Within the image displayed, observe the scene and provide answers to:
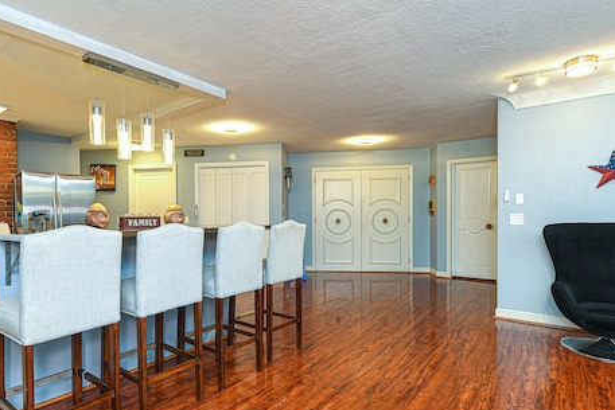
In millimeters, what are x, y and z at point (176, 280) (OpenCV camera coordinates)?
(-760, 437, 2190)

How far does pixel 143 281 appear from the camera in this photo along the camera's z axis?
202 centimetres

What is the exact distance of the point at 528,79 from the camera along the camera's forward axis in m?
3.77

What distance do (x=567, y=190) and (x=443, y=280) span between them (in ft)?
10.1

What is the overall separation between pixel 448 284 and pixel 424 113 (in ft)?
9.39

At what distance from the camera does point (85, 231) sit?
171cm

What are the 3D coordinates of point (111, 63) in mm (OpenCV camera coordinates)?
(-1434, -1022, 2781)

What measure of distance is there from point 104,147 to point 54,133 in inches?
59.2

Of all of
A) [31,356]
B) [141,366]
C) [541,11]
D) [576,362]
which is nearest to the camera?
[31,356]

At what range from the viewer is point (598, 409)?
2.36 meters

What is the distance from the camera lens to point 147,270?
6.67 feet

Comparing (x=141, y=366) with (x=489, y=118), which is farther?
(x=489, y=118)

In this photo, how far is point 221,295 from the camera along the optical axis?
2527mm

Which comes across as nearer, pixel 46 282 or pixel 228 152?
pixel 46 282

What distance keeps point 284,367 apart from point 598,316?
2.37 m

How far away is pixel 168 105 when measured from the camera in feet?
14.0

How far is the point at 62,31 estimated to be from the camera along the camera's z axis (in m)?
2.44

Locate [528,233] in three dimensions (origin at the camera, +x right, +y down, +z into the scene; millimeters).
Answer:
(2207, 296, 4151)

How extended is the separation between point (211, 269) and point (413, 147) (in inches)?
216

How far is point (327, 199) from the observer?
768cm

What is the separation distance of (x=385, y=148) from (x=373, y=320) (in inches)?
161

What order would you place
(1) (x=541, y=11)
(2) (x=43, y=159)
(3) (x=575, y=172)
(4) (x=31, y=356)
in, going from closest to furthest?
(4) (x=31, y=356), (1) (x=541, y=11), (3) (x=575, y=172), (2) (x=43, y=159)
